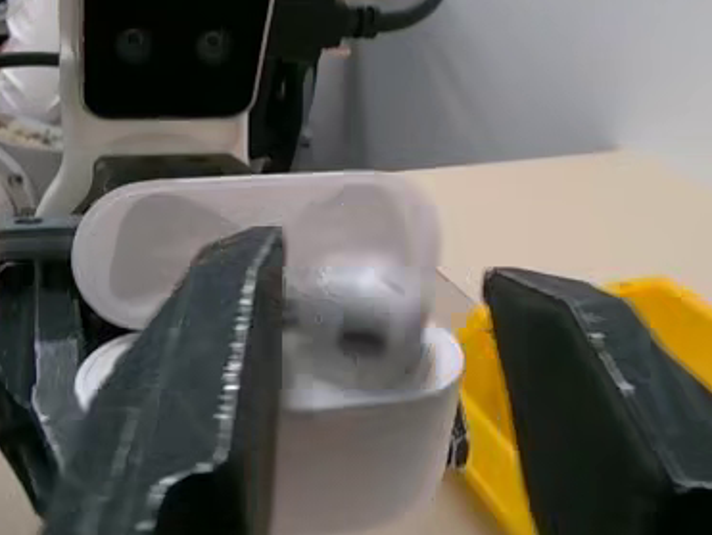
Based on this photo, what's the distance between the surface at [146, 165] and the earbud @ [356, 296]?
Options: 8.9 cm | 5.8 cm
8.9 cm
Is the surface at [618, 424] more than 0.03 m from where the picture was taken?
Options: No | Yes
Yes
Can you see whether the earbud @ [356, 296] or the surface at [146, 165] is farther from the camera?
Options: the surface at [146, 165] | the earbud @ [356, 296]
the surface at [146, 165]
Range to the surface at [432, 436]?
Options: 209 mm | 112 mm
112 mm
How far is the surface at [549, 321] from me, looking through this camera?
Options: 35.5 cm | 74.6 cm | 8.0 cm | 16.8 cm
8.0 cm
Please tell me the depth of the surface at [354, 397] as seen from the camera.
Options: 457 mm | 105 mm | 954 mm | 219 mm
105 mm
